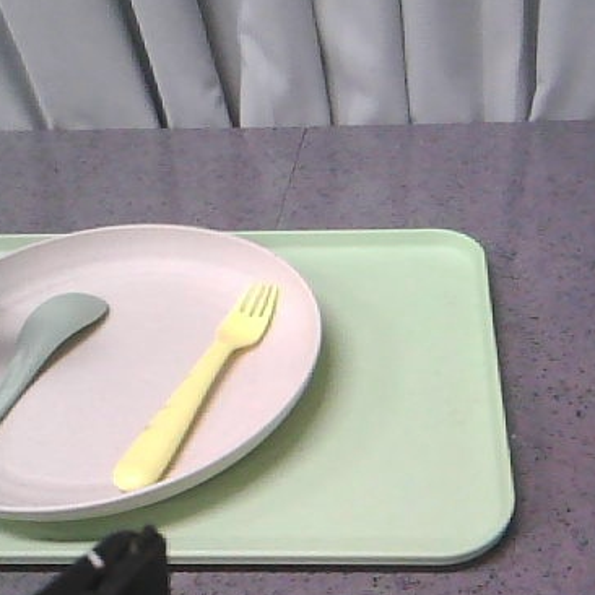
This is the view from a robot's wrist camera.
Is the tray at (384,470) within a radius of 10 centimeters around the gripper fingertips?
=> no
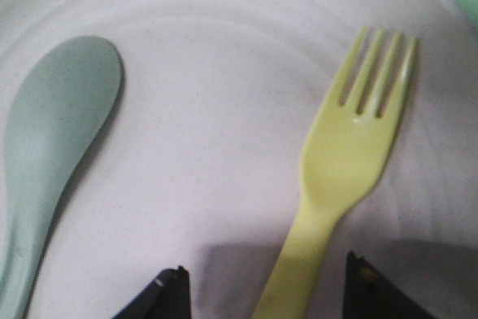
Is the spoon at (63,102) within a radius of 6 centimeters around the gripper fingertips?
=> no
